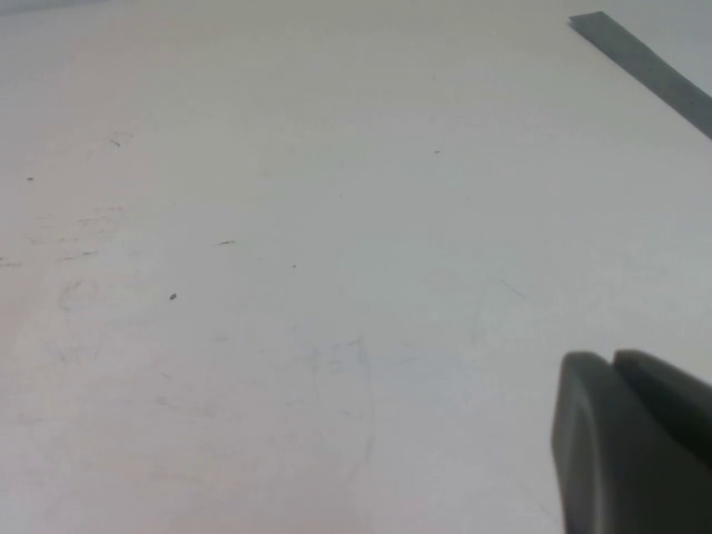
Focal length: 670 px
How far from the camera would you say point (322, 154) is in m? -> 0.384 metres.
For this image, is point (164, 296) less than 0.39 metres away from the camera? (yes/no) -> Yes.
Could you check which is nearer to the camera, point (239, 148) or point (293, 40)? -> Point (239, 148).
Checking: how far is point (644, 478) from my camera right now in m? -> 0.080 metres.
